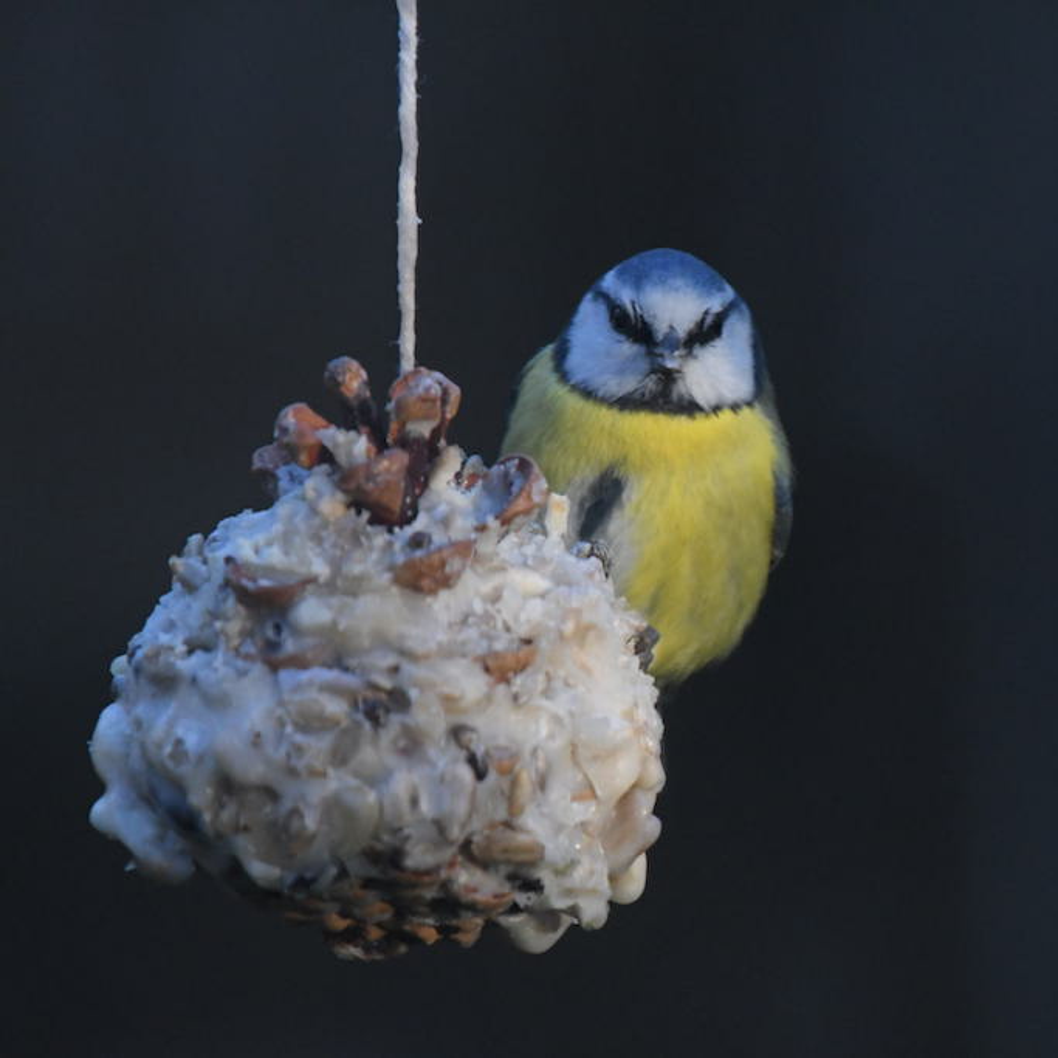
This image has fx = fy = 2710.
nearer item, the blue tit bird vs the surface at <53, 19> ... The blue tit bird.
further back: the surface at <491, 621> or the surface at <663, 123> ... The surface at <663, 123>.
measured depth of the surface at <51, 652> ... 569 mm.
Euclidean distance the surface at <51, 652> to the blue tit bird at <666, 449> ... 178 mm.
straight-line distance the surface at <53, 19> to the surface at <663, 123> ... 132 mm.
